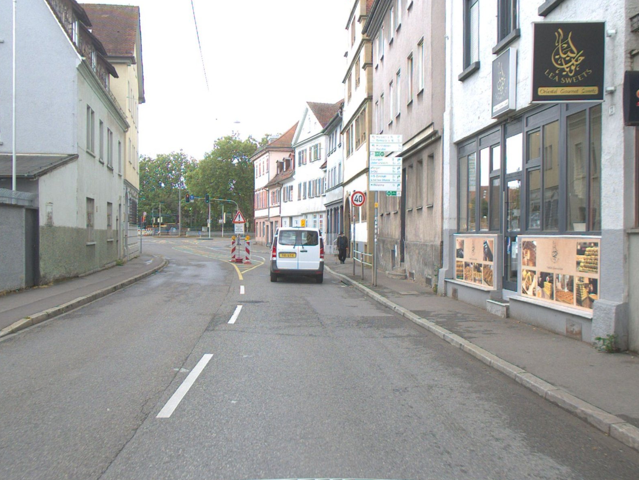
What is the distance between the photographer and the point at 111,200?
99.3 feet

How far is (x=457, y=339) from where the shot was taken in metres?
10.1

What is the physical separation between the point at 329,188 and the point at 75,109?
3233cm

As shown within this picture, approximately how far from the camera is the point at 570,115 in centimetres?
1041

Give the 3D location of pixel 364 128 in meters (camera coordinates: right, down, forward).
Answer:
(2.33, -5.48, 33.89)

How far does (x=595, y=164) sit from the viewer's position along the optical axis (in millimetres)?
9771

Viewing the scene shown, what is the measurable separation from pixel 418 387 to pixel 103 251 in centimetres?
2307

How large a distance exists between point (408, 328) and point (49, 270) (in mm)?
11732

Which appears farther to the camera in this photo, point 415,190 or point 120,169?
point 120,169

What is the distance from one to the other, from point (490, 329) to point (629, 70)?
435 cm

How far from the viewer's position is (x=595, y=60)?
8639 millimetres

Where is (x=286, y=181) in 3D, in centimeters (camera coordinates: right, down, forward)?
(-347, -598, 6942)

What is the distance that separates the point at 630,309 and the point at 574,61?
123 inches

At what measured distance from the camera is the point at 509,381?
24.7 ft

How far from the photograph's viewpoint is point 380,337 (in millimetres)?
10730

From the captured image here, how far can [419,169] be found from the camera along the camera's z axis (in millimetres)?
20976

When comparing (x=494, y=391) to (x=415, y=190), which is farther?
(x=415, y=190)

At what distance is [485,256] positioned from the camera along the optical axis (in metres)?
14.2

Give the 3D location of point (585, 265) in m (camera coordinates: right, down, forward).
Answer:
(3.92, 0.36, 9.74)

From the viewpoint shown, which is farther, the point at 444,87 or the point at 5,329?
the point at 444,87

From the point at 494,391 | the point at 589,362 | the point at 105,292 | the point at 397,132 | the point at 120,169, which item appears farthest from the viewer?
the point at 120,169

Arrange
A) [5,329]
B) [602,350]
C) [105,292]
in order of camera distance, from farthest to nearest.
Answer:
[105,292] → [5,329] → [602,350]

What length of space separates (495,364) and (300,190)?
57057 millimetres
